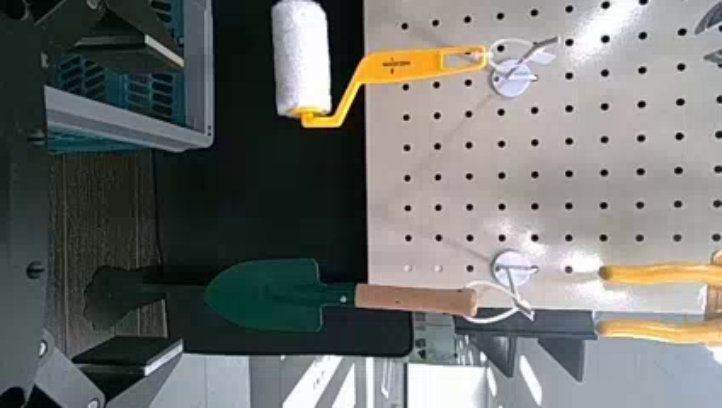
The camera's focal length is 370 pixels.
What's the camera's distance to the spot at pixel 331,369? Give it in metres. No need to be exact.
2.86 m
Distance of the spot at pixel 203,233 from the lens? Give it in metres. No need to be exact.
0.43 m
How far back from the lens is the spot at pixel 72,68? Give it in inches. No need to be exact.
12 in
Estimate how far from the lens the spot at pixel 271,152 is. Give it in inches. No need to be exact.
16 in
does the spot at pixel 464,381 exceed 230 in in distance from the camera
no
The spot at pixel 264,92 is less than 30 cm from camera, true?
no
